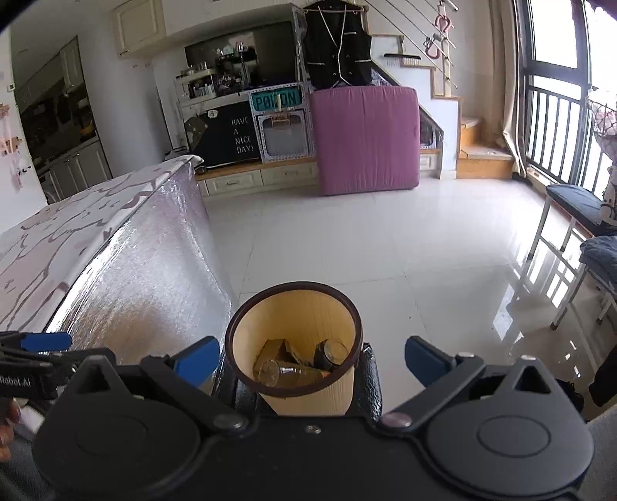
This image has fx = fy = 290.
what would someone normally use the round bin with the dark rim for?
it's normally used for throwing away rubbish.
Quick one: the pink mattress at pixel (364, 139) or the point at pixel (287, 373), which is farther out from the camera?
pink mattress
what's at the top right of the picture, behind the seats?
it's a big window with dark frames and a railing.
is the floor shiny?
yes, the pale floor tiles are glossy and reflect the light.
Calculate the distance from the pink mattress at pixel (364, 139) to the point at pixel (287, 373). Use inches. Just the number.
67.5
